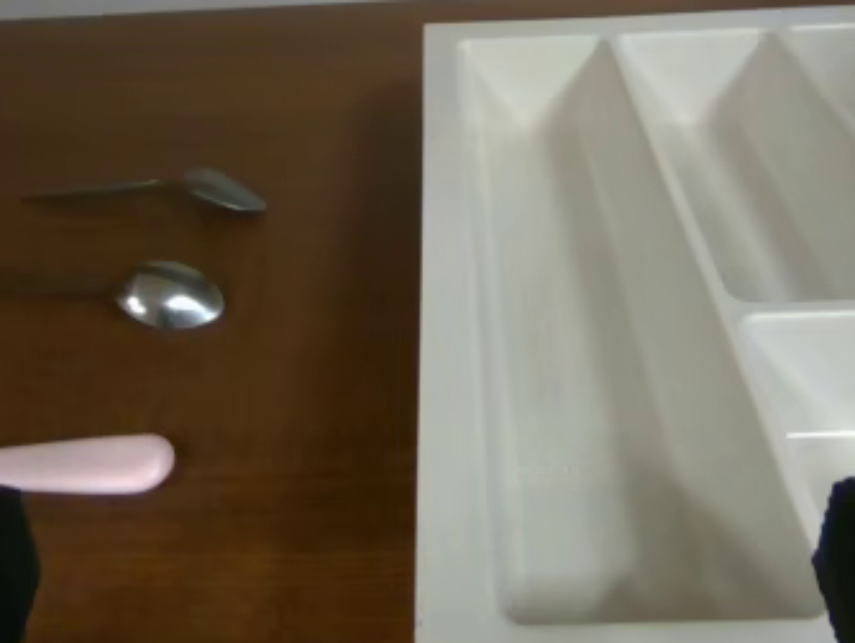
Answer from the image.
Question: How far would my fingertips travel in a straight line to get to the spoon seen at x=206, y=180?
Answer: Approximately 326 mm

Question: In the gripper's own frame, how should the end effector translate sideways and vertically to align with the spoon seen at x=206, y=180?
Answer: 108 mm left, 80 mm down

